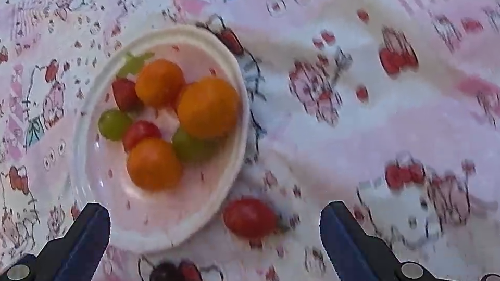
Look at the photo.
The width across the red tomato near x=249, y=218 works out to 3 cm.
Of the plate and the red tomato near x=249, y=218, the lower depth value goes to the red tomato.
